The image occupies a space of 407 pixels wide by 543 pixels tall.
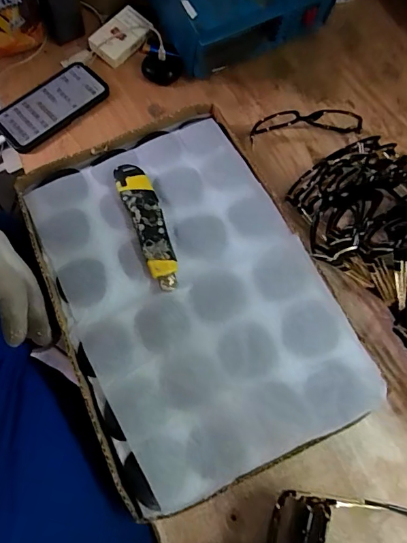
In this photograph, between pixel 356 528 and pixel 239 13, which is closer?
pixel 356 528

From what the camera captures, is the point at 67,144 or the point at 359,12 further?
the point at 359,12

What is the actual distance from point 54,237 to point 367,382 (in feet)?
1.20

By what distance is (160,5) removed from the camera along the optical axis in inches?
23.41

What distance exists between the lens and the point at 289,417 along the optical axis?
1.380 ft

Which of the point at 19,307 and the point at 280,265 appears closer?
the point at 19,307

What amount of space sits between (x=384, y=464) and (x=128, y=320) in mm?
294

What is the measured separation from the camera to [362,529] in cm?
45.8

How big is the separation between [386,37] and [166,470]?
2.230 ft

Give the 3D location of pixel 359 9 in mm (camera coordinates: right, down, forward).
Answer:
(248, -424, 680)

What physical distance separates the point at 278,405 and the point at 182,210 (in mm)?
231

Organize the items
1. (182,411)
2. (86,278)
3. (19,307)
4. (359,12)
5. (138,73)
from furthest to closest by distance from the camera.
(359,12)
(138,73)
(86,278)
(182,411)
(19,307)

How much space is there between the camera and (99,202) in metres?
0.50

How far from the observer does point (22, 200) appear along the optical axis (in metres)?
0.48

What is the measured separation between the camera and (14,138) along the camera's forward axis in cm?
55.4

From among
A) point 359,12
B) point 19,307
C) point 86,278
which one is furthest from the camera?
point 359,12

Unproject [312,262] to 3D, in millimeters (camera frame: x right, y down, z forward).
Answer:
(116, -13, 488)

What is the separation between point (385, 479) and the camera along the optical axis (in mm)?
474

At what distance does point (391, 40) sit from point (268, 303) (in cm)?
48.7

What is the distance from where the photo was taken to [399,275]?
0.49 m

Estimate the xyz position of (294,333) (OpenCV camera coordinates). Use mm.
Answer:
(90, 61, 465)

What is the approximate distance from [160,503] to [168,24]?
2.014 feet

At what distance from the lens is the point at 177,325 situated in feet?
1.50
